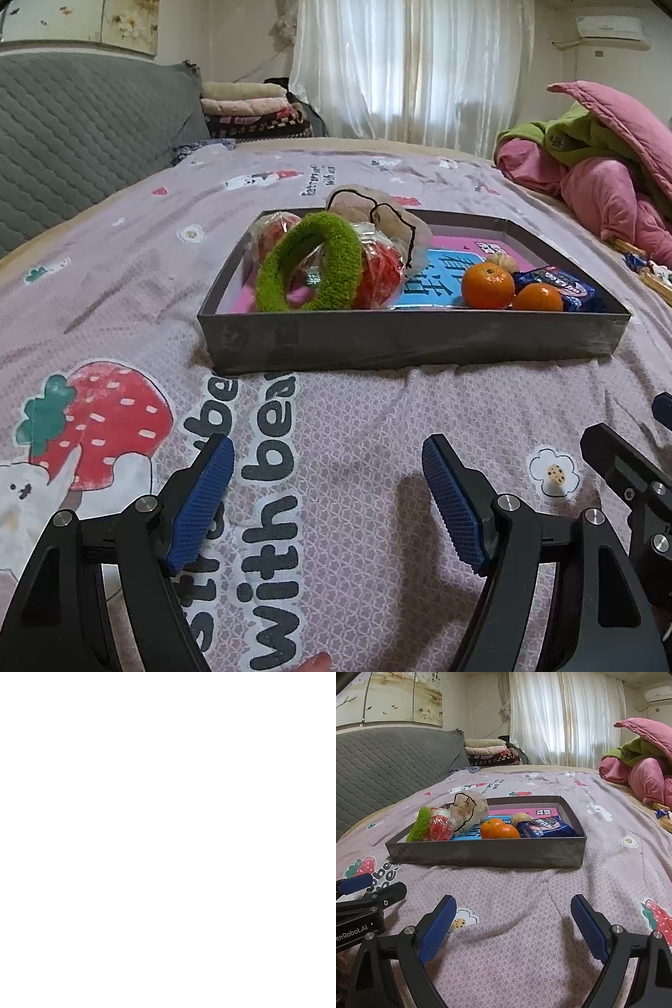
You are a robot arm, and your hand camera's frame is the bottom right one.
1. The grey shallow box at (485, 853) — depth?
Looks like 180 millimetres.
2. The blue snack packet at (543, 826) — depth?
Looks like 196 millimetres.
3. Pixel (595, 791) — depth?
Looks like 485 millimetres.
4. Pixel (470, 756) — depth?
Looks like 1786 millimetres.
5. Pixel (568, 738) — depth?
Looks like 2130 millimetres.
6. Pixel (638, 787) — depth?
Looks like 444 millimetres.
